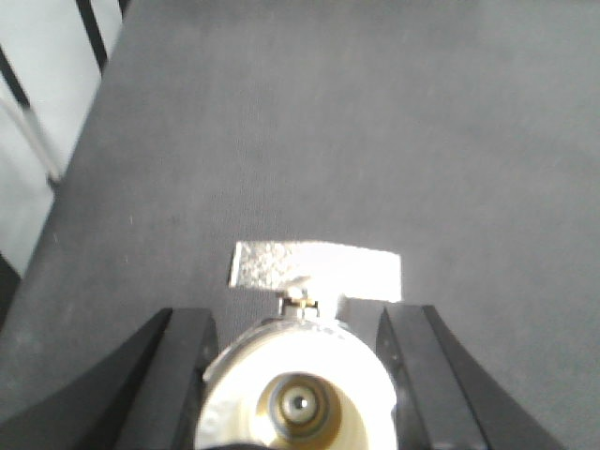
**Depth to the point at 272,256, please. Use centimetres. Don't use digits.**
fourteen centimetres

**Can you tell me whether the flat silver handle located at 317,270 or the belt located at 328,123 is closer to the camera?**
the flat silver handle

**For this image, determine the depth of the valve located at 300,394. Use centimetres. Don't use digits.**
eleven centimetres

